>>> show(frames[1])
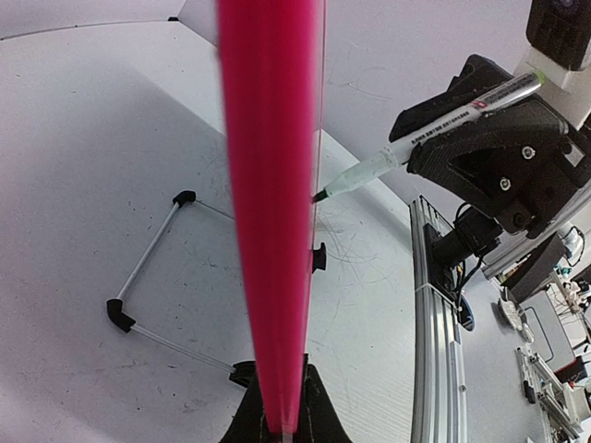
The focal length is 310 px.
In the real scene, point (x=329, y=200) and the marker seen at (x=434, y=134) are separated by 37cm, point to point.
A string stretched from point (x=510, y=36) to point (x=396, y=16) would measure 25cm.
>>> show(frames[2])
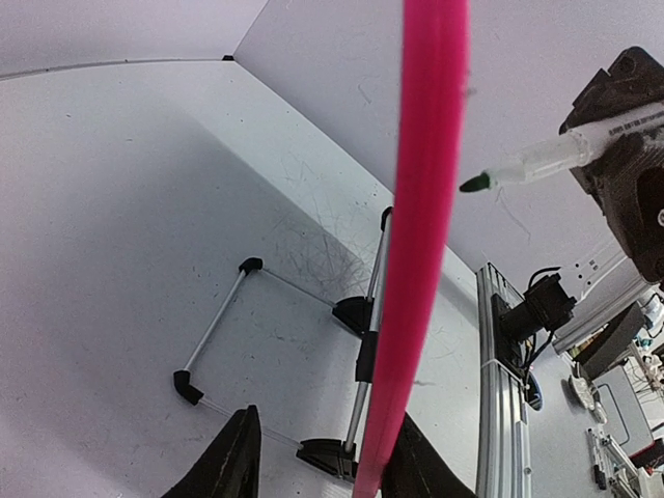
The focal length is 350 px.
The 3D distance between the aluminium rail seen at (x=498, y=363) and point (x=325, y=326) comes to 32cm.
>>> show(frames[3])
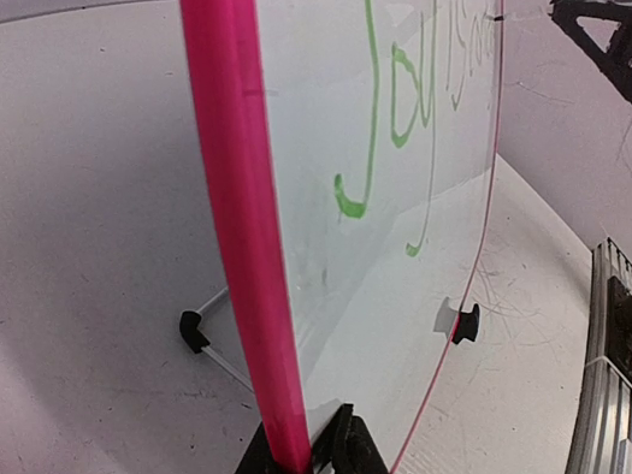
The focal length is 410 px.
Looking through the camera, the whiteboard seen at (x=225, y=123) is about 4cm away.
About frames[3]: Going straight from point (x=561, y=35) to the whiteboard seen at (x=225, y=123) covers 69cm.
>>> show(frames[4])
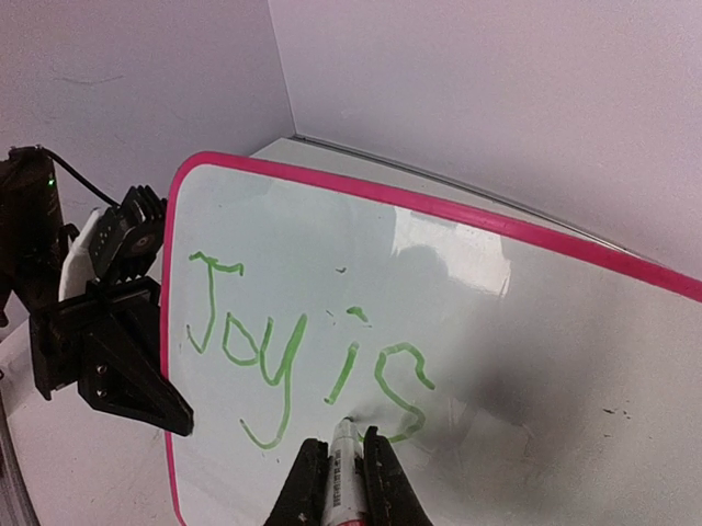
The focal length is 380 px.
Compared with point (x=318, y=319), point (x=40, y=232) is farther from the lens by 6cm.
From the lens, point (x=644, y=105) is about 32cm away.
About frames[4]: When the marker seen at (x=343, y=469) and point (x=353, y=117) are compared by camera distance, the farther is point (x=353, y=117).
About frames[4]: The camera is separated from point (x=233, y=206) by 15cm.
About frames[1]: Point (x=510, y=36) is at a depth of 47cm.
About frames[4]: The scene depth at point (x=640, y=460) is 9cm.
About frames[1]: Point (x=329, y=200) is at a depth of 48cm.
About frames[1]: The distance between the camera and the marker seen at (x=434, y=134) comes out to 11cm.
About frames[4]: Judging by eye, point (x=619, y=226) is 43cm from the camera.
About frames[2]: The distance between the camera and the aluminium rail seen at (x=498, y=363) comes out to 48cm.
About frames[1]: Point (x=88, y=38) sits 37cm from the camera.
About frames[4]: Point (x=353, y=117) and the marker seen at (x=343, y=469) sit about 68cm from each other.
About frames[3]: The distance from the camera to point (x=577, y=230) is 62cm.
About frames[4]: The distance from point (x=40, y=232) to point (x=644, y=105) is 59cm.
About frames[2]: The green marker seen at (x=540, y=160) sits 7cm from the camera.
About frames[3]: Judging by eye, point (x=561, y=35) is 51cm from the camera.
